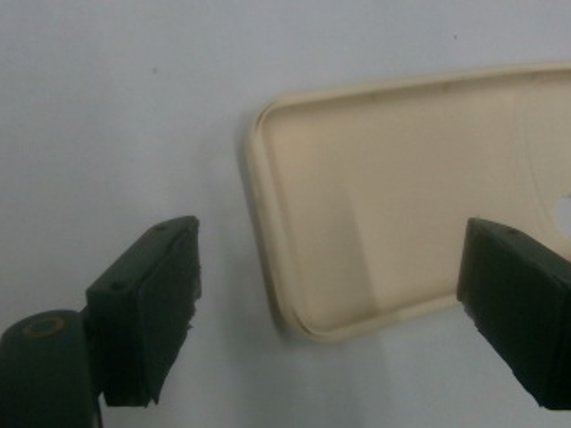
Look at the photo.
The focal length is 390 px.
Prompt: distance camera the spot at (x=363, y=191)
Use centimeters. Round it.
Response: roughly 14 centimeters

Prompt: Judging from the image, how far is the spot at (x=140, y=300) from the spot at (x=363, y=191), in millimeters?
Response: roughly 96 millimeters

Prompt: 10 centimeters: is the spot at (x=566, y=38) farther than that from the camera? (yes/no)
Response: yes

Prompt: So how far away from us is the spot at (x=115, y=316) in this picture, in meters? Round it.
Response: roughly 0.06 meters

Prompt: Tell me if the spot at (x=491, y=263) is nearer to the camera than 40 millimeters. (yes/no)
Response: no

